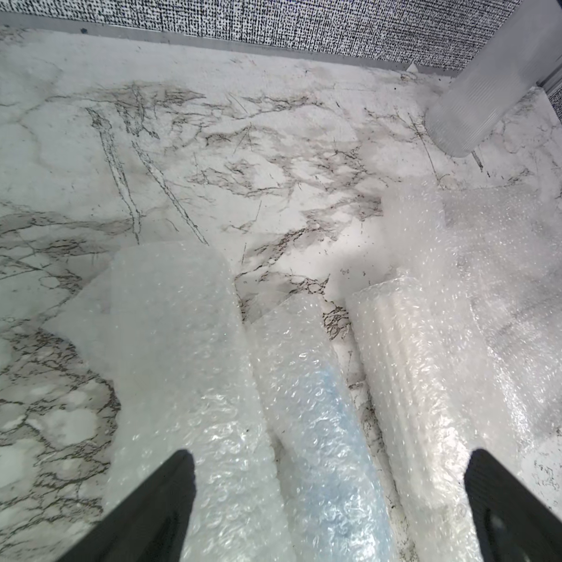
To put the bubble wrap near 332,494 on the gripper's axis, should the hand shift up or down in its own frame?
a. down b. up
a.
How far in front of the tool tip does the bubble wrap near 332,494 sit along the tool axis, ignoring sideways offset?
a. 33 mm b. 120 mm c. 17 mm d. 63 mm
d.
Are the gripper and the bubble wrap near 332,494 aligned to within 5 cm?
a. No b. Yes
a.
